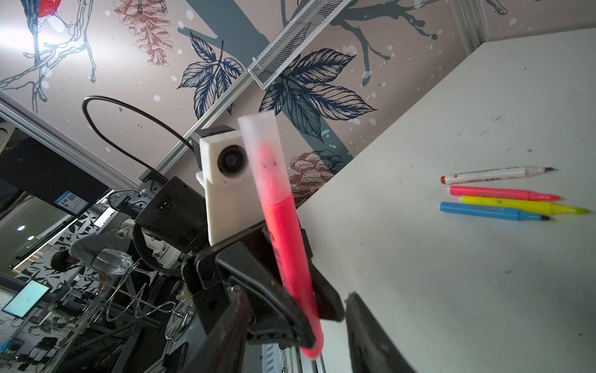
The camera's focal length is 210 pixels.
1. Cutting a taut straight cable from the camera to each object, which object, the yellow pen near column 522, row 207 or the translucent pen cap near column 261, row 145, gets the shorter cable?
the translucent pen cap
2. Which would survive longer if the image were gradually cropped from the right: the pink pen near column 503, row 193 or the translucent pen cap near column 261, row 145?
the translucent pen cap
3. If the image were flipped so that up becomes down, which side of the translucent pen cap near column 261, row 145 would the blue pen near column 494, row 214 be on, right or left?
right
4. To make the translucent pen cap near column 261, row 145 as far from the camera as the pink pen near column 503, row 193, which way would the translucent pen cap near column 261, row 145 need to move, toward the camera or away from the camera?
away from the camera
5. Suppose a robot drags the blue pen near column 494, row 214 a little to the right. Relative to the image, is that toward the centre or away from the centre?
away from the centre
